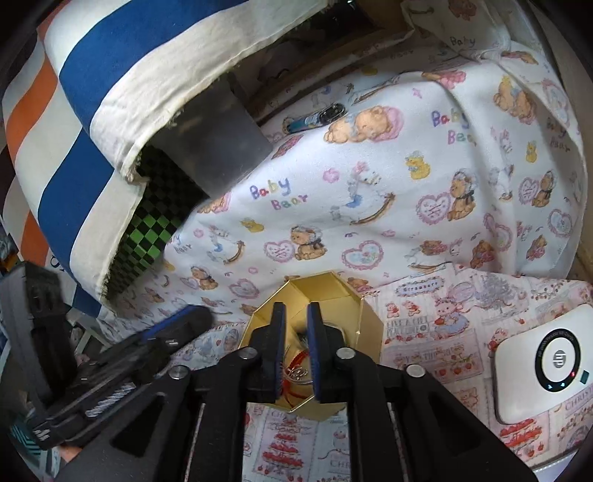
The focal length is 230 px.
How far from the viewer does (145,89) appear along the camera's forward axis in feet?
0.269

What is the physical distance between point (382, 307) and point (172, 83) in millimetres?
221

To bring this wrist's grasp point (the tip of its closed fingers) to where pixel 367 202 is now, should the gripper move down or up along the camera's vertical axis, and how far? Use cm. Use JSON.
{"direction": "up", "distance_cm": 6.8}

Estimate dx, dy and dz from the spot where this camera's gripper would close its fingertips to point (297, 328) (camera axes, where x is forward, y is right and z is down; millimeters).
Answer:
(93, -1, 43)

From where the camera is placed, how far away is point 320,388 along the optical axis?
0.219ft

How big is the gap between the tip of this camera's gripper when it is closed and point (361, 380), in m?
0.069

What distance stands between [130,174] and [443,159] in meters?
0.194

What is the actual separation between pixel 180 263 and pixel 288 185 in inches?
6.40

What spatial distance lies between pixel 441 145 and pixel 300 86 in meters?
0.162

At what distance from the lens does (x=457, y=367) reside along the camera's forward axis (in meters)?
0.109

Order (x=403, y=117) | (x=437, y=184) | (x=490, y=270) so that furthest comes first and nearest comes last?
(x=490, y=270)
(x=437, y=184)
(x=403, y=117)

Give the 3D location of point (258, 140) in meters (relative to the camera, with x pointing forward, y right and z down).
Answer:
(0.177, -0.032, -0.094)

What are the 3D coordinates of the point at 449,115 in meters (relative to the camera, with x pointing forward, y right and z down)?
(0.097, 0.092, -0.081)

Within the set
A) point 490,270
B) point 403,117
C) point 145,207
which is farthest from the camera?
point 145,207

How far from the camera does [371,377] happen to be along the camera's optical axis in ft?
0.212

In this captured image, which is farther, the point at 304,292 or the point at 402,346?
the point at 304,292

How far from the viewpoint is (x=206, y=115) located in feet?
0.488

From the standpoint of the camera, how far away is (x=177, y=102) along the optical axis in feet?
0.313

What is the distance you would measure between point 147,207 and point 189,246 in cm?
7.6

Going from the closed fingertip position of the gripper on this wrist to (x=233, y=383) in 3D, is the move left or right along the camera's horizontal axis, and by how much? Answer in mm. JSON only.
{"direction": "left", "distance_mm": 21}

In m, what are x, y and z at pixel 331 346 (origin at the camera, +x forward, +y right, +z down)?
(0.087, 0.014, 0.040)

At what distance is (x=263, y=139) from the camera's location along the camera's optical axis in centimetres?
18.3

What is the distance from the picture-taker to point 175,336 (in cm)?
12.4

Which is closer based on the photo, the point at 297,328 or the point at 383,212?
the point at 383,212

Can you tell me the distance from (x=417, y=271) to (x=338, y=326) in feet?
0.285

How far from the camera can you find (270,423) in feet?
0.506

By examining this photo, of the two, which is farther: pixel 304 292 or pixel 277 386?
pixel 304 292
